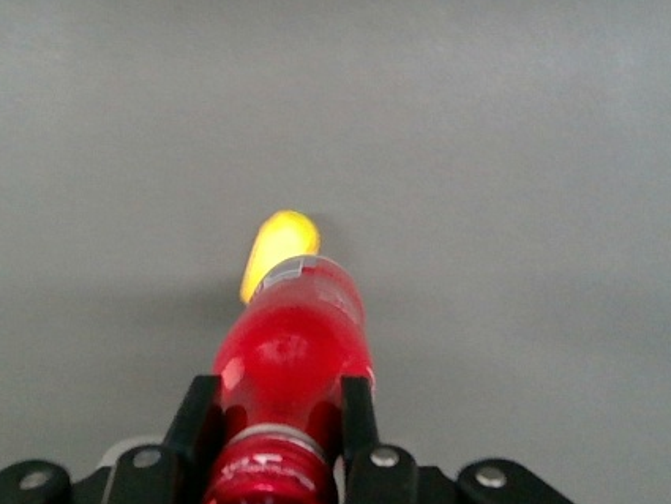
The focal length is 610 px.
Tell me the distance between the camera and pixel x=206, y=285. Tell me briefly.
Depth: 48.8 centimeters.

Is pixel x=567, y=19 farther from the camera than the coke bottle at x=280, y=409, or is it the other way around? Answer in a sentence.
Pixel x=567, y=19 is farther.

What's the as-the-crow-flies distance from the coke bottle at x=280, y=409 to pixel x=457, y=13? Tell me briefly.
About 38.2 centimeters.

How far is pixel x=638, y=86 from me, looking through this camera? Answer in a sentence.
The depth is 43.9 centimeters.

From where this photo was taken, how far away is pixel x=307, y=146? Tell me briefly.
Roughly 46.3 centimeters from the viewpoint.

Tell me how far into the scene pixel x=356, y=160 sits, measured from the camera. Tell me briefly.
Around 46.2 centimeters.

